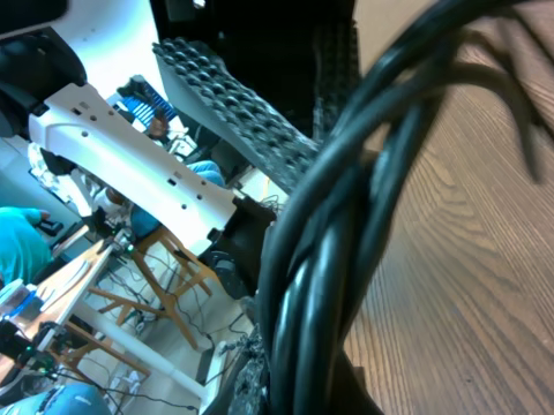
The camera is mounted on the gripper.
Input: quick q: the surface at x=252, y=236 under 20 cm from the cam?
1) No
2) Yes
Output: 1
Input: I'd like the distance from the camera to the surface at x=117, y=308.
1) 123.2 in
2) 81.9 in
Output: 1
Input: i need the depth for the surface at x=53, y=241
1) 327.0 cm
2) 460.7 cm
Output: 1
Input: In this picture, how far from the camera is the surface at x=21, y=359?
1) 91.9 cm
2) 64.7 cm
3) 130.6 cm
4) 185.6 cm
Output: 3
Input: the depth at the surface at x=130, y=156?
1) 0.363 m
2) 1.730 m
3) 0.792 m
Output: 1
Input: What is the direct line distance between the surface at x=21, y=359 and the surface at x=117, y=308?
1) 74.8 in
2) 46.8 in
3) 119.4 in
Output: 1
